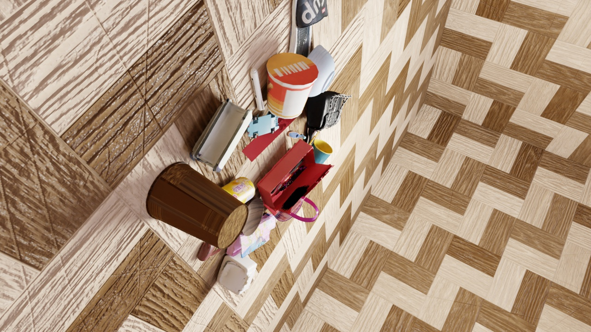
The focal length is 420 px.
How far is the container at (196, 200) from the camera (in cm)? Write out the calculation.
Opposite edges: (152, 183), (244, 225)
Actual span ≈ 20.5 cm
Span in the image = sqrt((244 - 152)^2 + (225 - 183)^2) = 101 px
Distance from the camera = focal length * actual span / span in the image = 420 * 20.5 / 101 = 85.2 cm
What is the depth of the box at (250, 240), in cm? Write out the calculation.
Opposite edges: (229, 255), (275, 216)
Actual span ≈ 19.2 cm
Span in the image = sqrt((275 - 229)^2 + (255 - 216)^2) = 60 px
Distance from the camera = focal length * actual span / span in the image = 420 * 19.2 / 60 = 134.4 cm
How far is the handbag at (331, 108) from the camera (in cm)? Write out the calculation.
Opposite edges: (308, 98), (350, 98)
Actual span ≈ 13.6 cm
Span in the image = 350 - 308 = 42 px
Distance from the camera = focal length * actual span / span in the image = 420 * 13.6 / 42 = 136.0 cm
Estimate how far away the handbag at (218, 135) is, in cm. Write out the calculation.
Opposite edges: (239, 106), (204, 163)
Actual span ≈ 14.8 cm
Span in the image = sqrt((239 - 204)^2 + (163 - 106)^2) = 67 px
Distance from the camera = focal length * actual span / span in the image = 420 * 14.8 / 67 = 92.8 cm
